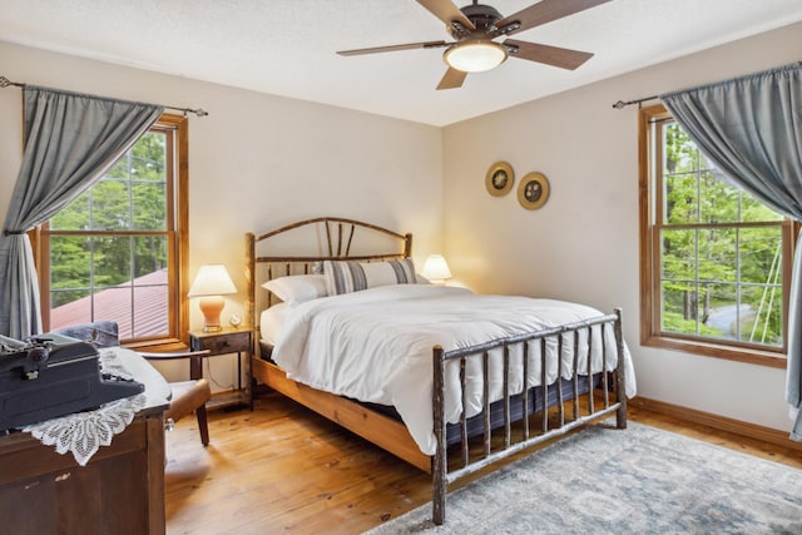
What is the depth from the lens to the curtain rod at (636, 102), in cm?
374.6
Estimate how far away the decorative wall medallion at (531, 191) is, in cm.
448.0
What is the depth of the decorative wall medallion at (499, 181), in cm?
478.5
